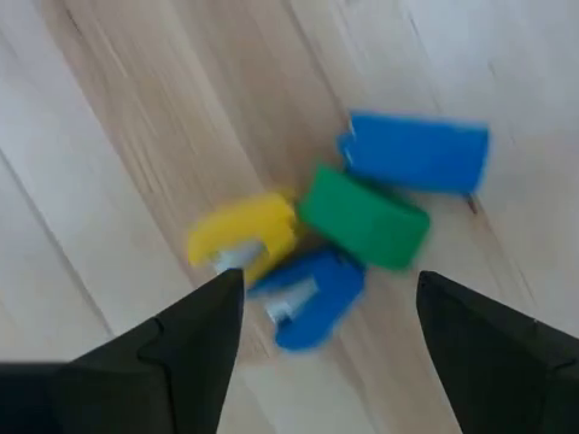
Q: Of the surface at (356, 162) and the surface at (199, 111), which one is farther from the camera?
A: surface at (199, 111)
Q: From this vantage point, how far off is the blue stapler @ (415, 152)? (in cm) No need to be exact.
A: 10
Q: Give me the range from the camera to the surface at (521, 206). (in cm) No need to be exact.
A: 12
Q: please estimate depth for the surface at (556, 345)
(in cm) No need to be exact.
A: 6
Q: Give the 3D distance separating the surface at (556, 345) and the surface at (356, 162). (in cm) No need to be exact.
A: 6
